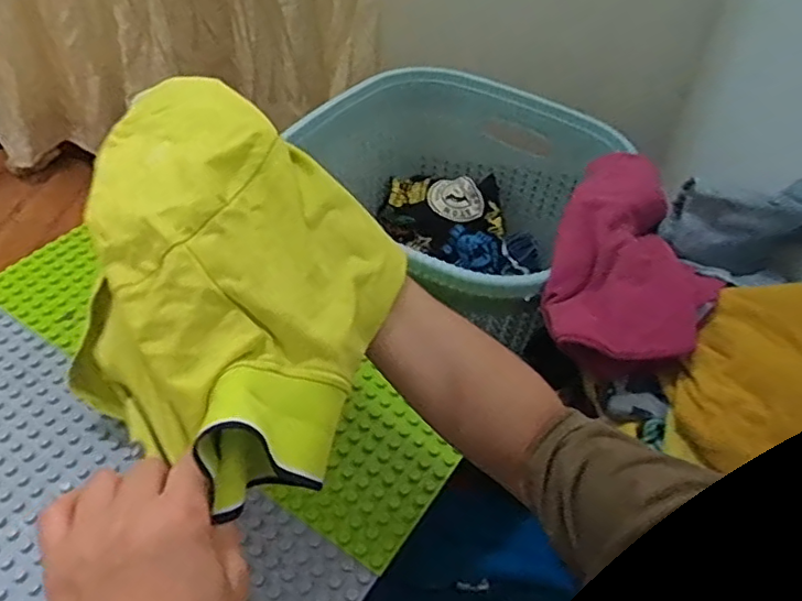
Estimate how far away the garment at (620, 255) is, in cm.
70.5
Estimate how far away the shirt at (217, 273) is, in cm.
39.4
